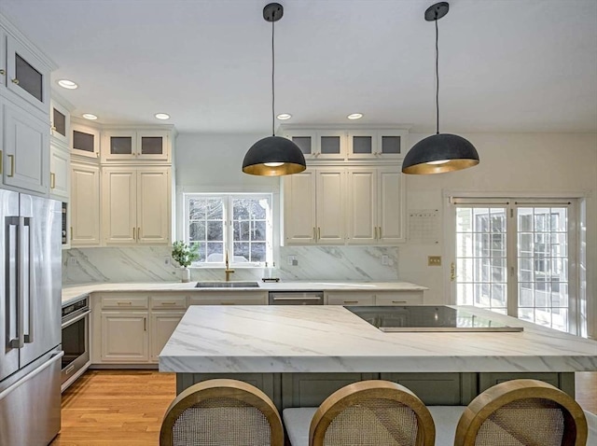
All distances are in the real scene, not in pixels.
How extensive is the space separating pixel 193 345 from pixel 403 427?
1.00 metres

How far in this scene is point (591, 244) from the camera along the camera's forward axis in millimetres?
4594

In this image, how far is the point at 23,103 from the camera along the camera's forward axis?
2416 millimetres

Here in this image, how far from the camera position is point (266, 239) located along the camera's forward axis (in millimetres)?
4676

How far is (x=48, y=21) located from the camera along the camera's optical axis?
219cm

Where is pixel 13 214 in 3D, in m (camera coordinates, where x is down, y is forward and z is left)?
(-0.05, 2.05, 1.53)

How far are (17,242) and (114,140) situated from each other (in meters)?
2.37

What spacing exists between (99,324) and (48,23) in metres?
2.74

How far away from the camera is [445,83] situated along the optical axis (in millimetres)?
3111

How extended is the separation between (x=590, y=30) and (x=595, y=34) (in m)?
0.10

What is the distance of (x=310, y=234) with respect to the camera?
4215 mm

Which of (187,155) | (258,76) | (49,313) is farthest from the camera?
(187,155)

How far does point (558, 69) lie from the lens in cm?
288

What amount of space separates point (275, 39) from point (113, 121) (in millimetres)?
2443

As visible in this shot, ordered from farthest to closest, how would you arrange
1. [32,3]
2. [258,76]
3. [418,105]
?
[418,105]
[258,76]
[32,3]

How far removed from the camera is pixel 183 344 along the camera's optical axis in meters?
1.75

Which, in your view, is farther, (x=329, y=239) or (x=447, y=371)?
(x=329, y=239)

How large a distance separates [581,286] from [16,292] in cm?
557

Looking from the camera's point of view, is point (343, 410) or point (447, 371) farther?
point (447, 371)

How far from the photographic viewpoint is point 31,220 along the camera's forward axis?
221 cm

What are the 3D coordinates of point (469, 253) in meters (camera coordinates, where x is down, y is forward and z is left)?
(0.37, 4.63, -2.07)

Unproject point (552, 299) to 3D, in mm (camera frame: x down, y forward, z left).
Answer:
(934, 4648, -3086)
